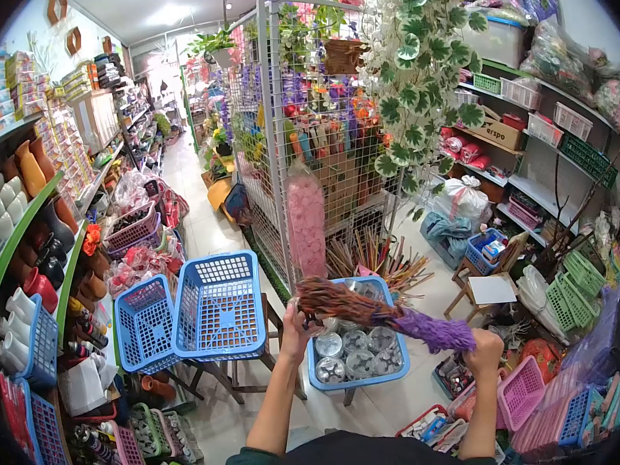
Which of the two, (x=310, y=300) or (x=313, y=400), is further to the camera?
(x=313, y=400)

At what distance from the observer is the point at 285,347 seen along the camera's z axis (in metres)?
0.38

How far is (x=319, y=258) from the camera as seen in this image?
1.07 metres

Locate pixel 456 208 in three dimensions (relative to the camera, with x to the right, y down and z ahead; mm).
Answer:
(1329, -213, 1856)

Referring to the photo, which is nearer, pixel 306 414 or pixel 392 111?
pixel 392 111

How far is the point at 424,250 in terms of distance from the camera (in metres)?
2.05

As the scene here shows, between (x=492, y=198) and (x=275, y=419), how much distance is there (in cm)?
245.3

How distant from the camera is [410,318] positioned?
36.5 cm

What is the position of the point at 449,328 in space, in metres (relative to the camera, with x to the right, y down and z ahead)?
(0.242, 0.169, 0.338)

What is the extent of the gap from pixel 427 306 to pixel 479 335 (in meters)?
1.81

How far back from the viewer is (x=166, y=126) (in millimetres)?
4893

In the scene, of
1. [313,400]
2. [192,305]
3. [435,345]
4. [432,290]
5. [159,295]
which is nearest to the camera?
[435,345]

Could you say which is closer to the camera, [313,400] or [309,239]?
[309,239]

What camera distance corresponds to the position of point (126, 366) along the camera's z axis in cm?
58.0

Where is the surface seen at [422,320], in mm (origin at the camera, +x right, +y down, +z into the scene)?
(194, 153, 356)

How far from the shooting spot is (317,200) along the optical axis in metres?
0.93

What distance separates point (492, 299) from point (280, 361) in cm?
140.2

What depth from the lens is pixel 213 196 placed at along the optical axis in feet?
7.82

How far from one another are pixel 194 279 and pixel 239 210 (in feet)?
3.09

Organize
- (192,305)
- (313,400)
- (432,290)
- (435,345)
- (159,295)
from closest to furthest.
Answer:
1. (435,345)
2. (192,305)
3. (159,295)
4. (313,400)
5. (432,290)

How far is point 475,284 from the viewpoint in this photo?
4.033 ft

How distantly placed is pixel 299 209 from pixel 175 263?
1.24 meters

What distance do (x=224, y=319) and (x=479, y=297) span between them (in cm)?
140.4
